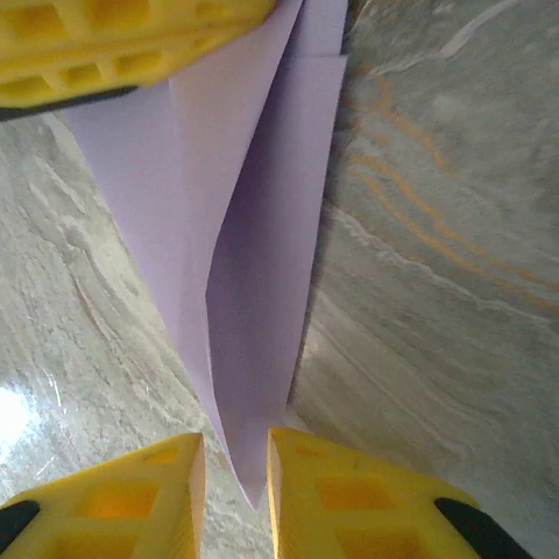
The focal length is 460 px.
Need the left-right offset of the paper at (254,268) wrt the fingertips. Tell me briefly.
0.4cm right or so.

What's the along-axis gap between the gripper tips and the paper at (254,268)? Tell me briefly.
2.2cm.

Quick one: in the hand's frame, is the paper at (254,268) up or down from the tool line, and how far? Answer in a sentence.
Nudge it 3.2cm up.

